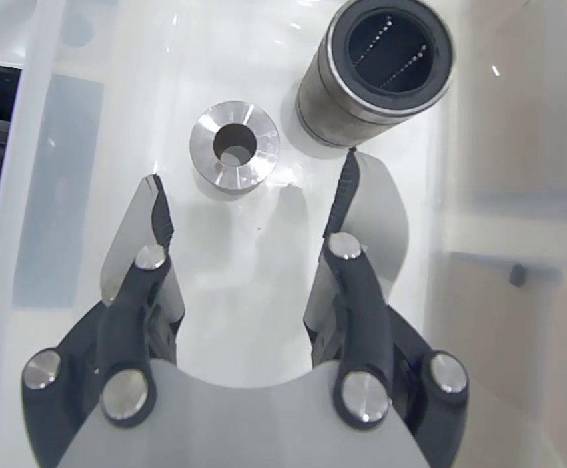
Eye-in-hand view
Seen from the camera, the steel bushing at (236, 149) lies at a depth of 13.9 cm.
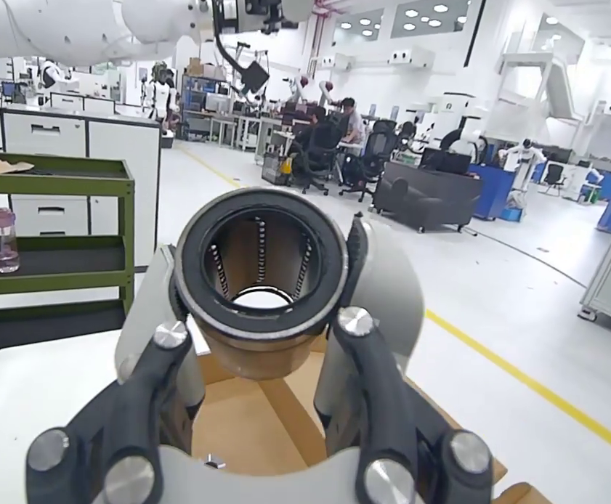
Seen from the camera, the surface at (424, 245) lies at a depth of 314.8 cm.
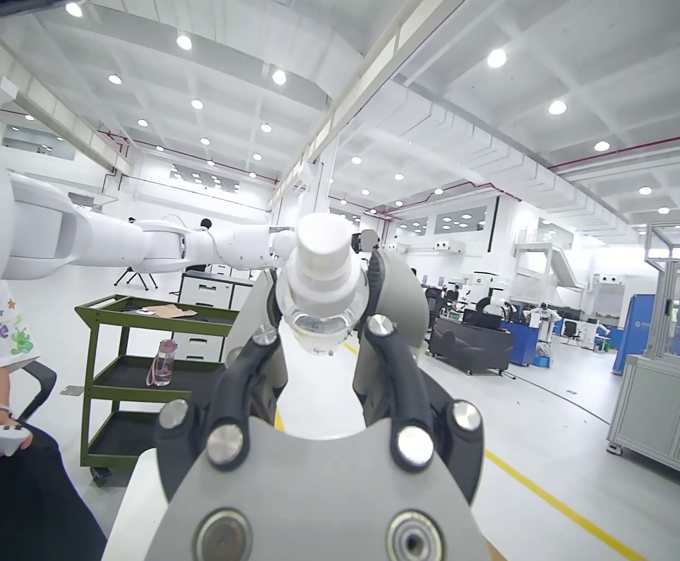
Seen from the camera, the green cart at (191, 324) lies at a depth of 107.3 cm.
